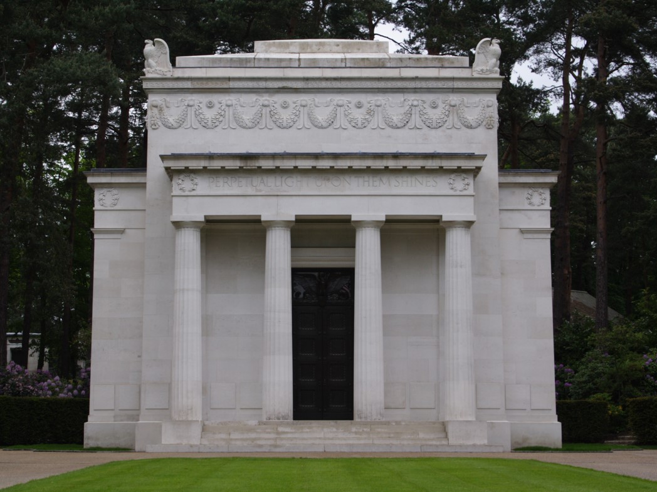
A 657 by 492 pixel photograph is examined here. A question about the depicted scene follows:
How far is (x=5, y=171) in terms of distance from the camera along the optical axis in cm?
4334

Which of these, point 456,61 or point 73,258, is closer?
point 456,61

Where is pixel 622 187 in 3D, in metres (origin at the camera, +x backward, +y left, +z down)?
(-64.42, -18.56, -3.70)

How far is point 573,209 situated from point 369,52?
110 feet

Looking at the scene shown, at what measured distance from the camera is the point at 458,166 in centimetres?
3184

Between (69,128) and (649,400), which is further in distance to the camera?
(69,128)

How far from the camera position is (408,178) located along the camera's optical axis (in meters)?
32.2

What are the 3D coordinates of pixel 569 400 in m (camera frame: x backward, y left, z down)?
(-36.65, -8.66, 5.55)

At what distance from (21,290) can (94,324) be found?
67.3 ft

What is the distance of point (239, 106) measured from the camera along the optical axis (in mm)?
33712

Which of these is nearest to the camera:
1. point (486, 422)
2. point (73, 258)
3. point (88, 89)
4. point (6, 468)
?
point (6, 468)

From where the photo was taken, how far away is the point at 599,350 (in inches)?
1658

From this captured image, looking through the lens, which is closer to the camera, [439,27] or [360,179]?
[360,179]

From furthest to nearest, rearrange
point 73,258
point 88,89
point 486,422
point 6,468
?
point 73,258 > point 88,89 > point 486,422 > point 6,468

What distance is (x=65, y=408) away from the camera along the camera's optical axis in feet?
110

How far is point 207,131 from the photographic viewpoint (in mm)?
33615

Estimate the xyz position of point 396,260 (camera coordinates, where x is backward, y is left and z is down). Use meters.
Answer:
(-33.94, -2.27, 0.47)

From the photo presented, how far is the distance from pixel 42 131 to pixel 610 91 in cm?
2465

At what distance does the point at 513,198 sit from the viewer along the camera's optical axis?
34.6m

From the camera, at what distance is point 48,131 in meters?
44.7

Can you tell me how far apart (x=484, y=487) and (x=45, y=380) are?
24830 mm

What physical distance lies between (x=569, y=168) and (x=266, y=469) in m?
30.5

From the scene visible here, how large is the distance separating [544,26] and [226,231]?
23603 mm
